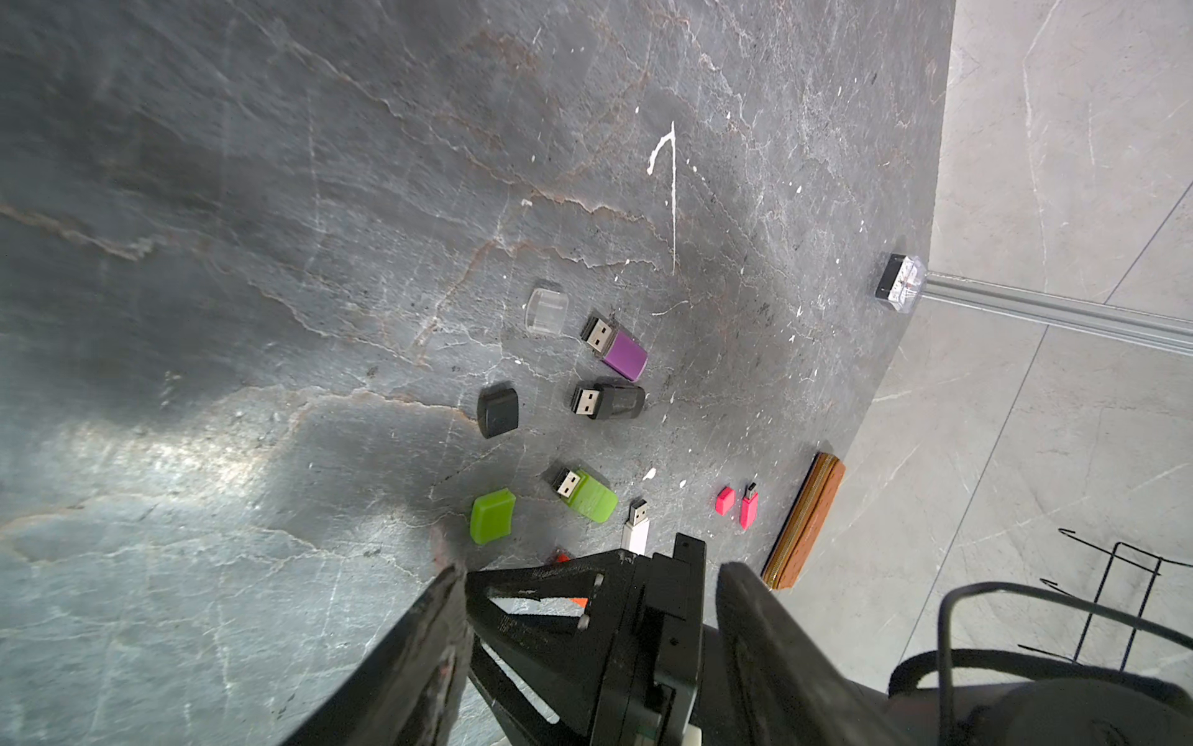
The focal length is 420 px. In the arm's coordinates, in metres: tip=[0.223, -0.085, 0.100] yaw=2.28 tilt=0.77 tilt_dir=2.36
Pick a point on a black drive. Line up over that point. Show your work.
Black drive: at (606, 400)
Where the gripper would land: (428, 430)
Error right in the picture ~ 0.084 m
Error up in the picture ~ -0.017 m (as if seen from straight overhead; perspective puts the point's pixel above the landing spot)
Picture right, in the arm's axes = (cos(yaw), sin(yaw)) = (cos(2.28), sin(2.28)) = (-0.651, 0.759)
Picture up, in the arm's axes = (-sin(yaw), cos(yaw)) = (-0.759, -0.651)
Move = error right * picture right + error up * picture up = 0.084 * (-0.651, 0.759) + (-0.017) * (-0.759, -0.651) = (-0.042, 0.075) m
Target = tip + move = (0.223, -0.085) + (-0.042, 0.075) = (0.181, -0.010) m
Distance to move = sqrt((-0.042)**2 + 0.075**2) = 0.086 m
Lined up to begin with (within 0.02 m)? 0.086 >= 0.02, so no
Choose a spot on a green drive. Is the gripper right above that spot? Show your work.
Green drive: at (585, 495)
Where the gripper would land: (428, 430)
Error right in the picture ~ 0.070 m
Error up in the picture ~ -0.066 m
Picture right, in the arm's axes = (cos(yaw), sin(yaw)) = (cos(2.28), sin(2.28)) = (-0.651, 0.759)
Picture up, in the arm's axes = (-sin(yaw), cos(yaw)) = (-0.759, -0.651)
Move = error right * picture right + error up * picture up = 0.070 * (-0.651, 0.759) + (-0.066) * (-0.759, -0.651) = (0.005, 0.096) m
Target = tip + move = (0.223, -0.085) + (0.005, 0.096) = (0.228, 0.011) m
Distance to move = sqrt(0.005**2 + 0.096**2) = 0.096 m
Lined up (within 0.02 m)? 0.096 >= 0.02, so no
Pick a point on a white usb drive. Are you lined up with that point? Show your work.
White usb drive: at (637, 535)
Where the gripper would land: (428, 430)
Error right in the picture ~ 0.120 m
Error up in the picture ~ -0.131 m
Picture right, in the arm's axes = (cos(yaw), sin(yaw)) = (cos(2.28), sin(2.28)) = (-0.651, 0.759)
Picture up, in the arm's axes = (-sin(yaw), cos(yaw)) = (-0.759, -0.651)
Move = error right * picture right + error up * picture up = 0.120 * (-0.651, 0.759) + (-0.131) * (-0.759, -0.651) = (0.021, 0.176) m
Target = tip + move = (0.223, -0.085) + (0.021, 0.176) = (0.244, 0.091) m
Distance to move = sqrt(0.021**2 + 0.176**2) = 0.177 m
Lined up (within 0.02 m)? 0.177 >= 0.02, so no
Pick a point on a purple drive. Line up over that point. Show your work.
Purple drive: at (623, 352)
Where the gripper would land: (428, 430)
Error right in the picture ~ 0.095 m
Error up in the picture ~ 0.004 m
Picture right, in the arm's axes = (cos(yaw), sin(yaw)) = (cos(2.28), sin(2.28)) = (-0.651, 0.759)
Picture up, in the arm's axes = (-sin(yaw), cos(yaw)) = (-0.759, -0.651)
Move = error right * picture right + error up * picture up = 0.095 * (-0.651, 0.759) + 0.004 * (-0.759, -0.651) = (-0.065, 0.070) m
Target = tip + move = (0.223, -0.085) + (-0.065, 0.070) = (0.158, -0.015) m
Distance to move = sqrt((-0.065)**2 + 0.070**2) = 0.096 m
Lined up to begin with (within 0.02 m)? 0.096 >= 0.02, so no
